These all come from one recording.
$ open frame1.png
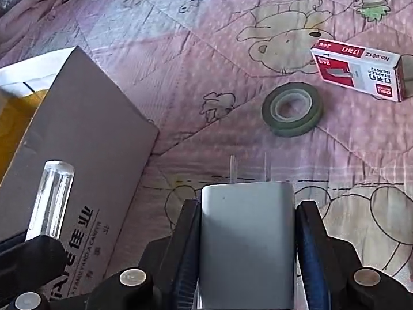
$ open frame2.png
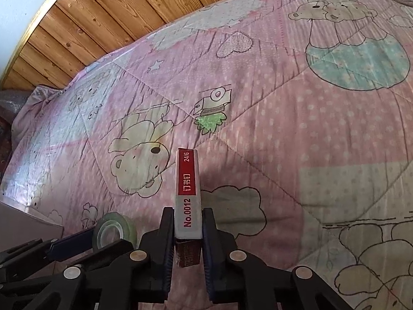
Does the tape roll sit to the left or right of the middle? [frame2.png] left
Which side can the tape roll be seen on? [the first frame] right
